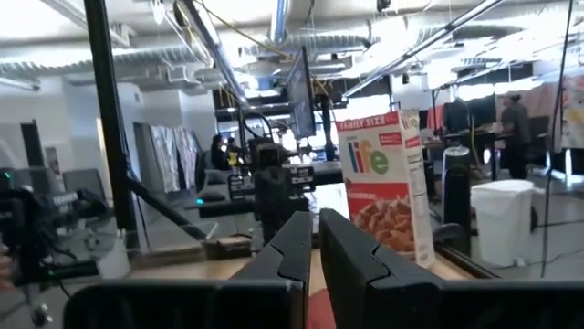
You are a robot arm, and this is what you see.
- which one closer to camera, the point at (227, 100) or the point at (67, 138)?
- The point at (67, 138)
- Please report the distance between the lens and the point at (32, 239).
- Approx. 0.72 m
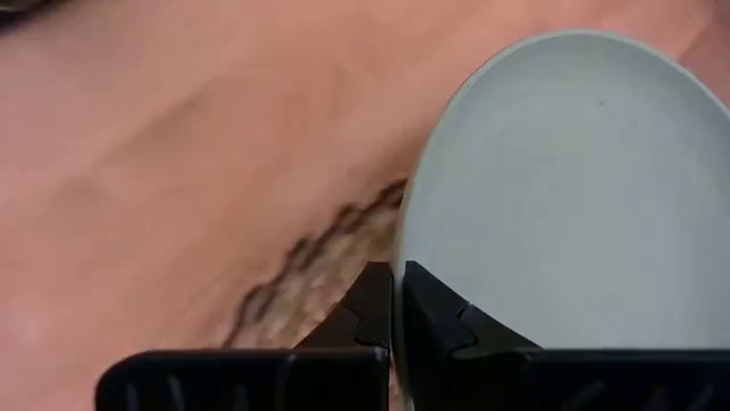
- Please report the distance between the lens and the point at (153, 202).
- Approx. 0.13 m
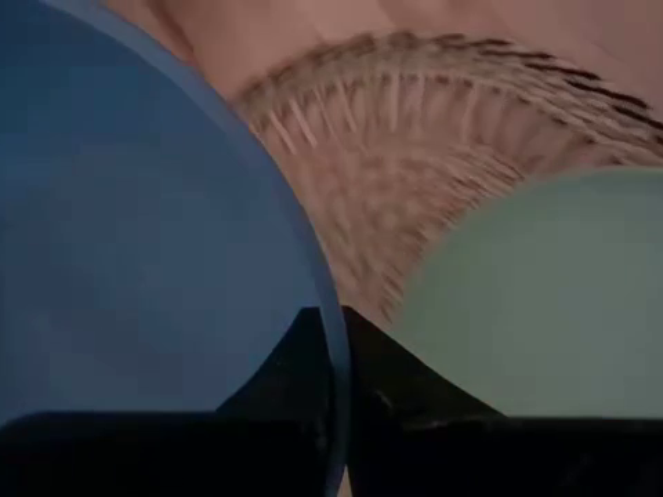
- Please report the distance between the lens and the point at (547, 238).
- Approx. 0.24 m
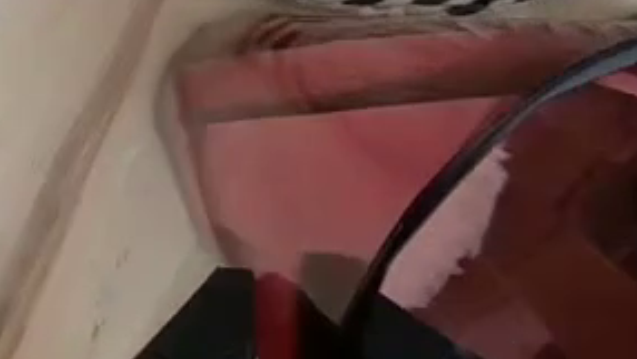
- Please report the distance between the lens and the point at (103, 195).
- Approx. 0.23 m
